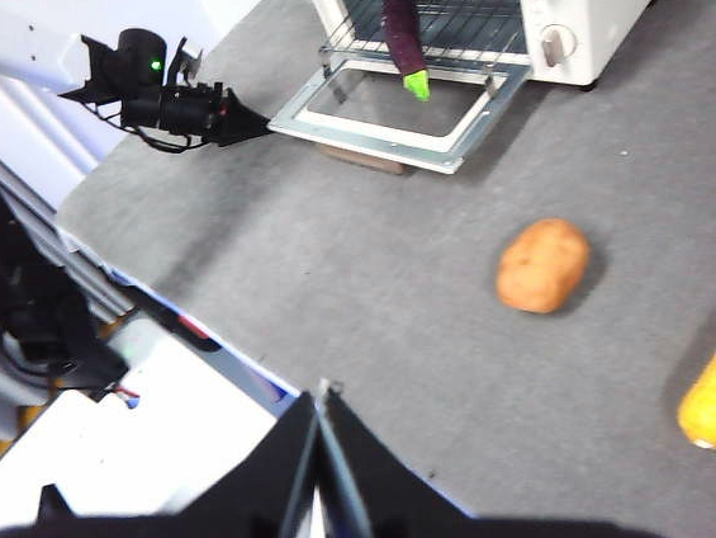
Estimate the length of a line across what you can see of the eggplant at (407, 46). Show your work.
Real span ≈ 3.7 cm
Edges: (388, 49), (421, 44)
Apparent span = √((421 - 388)² + (49 - 44)²) = 33 px
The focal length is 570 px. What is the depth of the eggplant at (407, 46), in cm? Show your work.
Distance = focal length · real span / apparent span = 570 · 3.7 / 33 = 63.9 cm
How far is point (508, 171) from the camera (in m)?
0.60
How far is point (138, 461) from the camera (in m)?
0.57
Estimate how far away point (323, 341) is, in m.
0.57
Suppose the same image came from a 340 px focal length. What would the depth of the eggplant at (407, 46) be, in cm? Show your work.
Distance = focal length · real span / apparent span = 340 · 3.7 / 33 = 38.1 cm
